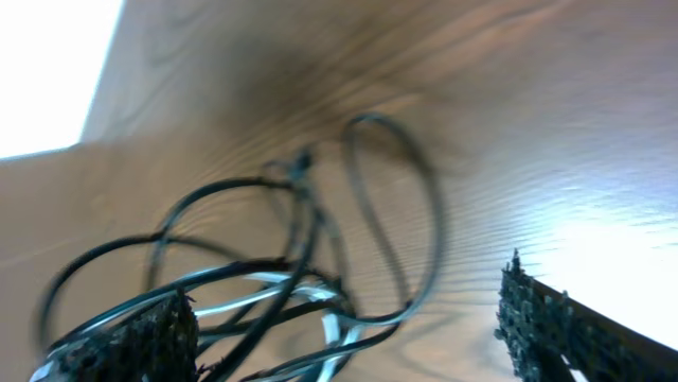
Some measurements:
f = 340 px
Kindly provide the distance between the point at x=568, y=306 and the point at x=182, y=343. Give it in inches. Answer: Around 3.6 inches.
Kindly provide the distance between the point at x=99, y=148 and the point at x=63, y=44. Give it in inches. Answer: Around 10.3 inches.
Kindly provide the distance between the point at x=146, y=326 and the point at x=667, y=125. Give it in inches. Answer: Around 9.9 inches.
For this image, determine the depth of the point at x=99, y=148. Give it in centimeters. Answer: Around 72.8 centimeters.
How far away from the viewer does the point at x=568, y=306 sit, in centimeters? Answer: Around 7.2 centimeters.
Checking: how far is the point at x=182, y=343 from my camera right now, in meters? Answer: Around 0.089 meters.
